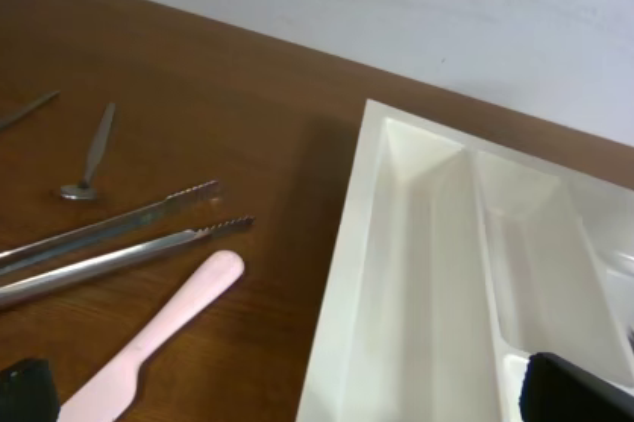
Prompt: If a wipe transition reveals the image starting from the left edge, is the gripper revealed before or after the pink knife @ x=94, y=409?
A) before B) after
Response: B

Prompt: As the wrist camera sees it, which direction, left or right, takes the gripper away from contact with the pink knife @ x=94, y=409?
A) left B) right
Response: B

